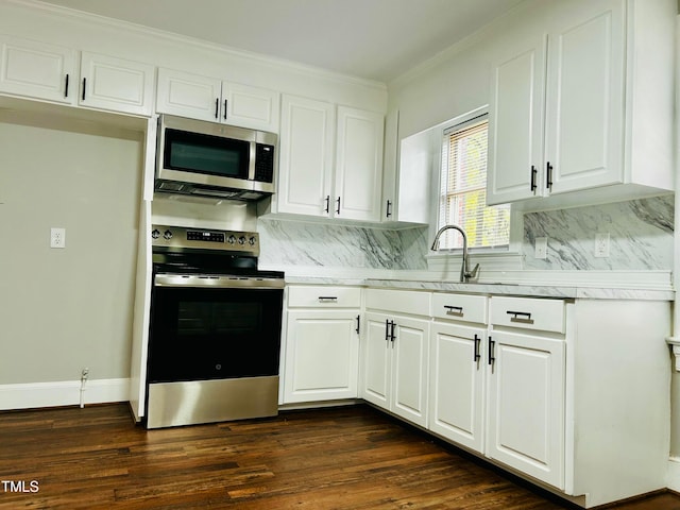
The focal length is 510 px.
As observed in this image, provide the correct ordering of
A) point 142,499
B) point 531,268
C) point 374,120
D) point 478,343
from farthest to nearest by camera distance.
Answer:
point 374,120 → point 531,268 → point 478,343 → point 142,499

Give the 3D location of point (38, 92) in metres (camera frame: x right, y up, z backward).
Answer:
(-1.68, 0.90, -2.84)

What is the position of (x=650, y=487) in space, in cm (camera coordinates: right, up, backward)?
(128, -96, -210)

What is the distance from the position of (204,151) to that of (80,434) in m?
1.75

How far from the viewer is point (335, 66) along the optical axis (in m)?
3.55

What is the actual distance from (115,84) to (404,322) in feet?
7.22

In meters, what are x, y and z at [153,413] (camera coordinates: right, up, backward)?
(-1.03, -0.88, -2.81)

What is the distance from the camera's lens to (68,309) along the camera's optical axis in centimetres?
327

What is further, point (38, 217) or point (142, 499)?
point (38, 217)

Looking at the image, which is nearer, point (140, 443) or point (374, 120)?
point (140, 443)

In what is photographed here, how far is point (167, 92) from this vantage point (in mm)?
3137

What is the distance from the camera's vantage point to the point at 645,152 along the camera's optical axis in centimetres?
209

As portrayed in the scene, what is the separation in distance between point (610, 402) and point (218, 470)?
65.1 inches

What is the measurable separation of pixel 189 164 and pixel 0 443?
178 centimetres

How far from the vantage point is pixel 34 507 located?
6.00 feet

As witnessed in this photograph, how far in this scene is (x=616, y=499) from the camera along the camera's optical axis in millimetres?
2004

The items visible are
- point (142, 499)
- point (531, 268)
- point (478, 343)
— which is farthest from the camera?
point (531, 268)

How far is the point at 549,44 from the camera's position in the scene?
2.44 m

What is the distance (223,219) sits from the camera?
357 cm

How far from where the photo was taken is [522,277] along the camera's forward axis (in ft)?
9.37

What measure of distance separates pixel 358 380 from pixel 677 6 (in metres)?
2.63

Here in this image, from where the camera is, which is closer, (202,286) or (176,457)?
(176,457)

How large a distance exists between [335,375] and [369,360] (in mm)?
244
